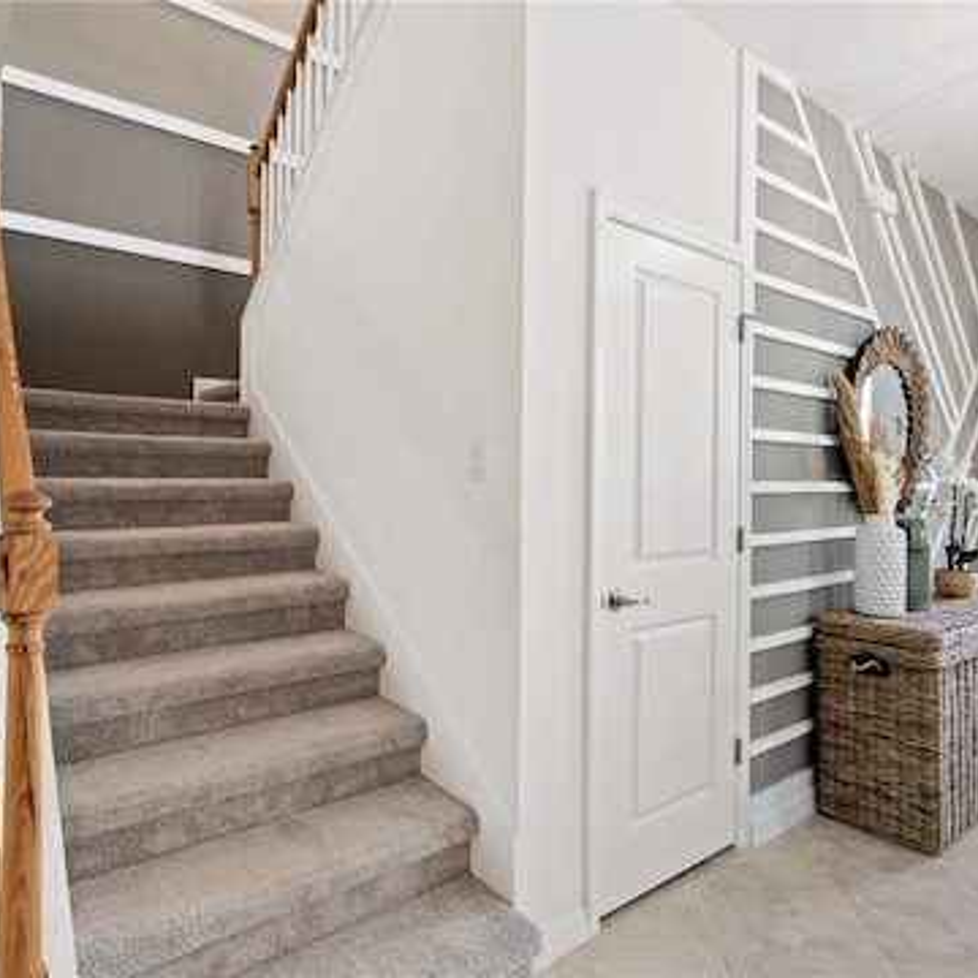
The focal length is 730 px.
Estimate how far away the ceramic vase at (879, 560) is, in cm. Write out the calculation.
Endpoints: (882, 514), (880, 618)
True size ≈ 39.5 cm
Size in pixels = √((882 − 880)² + (618 − 514)²) = 104 px
Depth = focal length × true size / size in pixels = 730 × 39.5 / 104 = 277.3 cm
